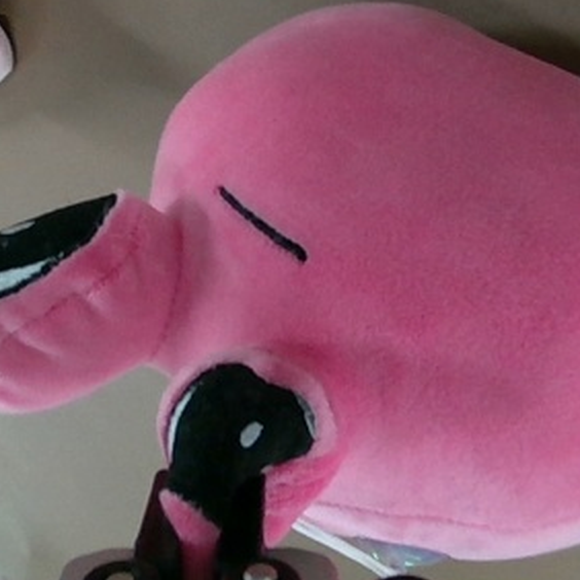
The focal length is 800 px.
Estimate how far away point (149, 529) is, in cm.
13.5
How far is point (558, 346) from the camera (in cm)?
17.8
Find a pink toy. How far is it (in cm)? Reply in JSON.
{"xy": [432, 286], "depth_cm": 17.8}
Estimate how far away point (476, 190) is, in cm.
18.3
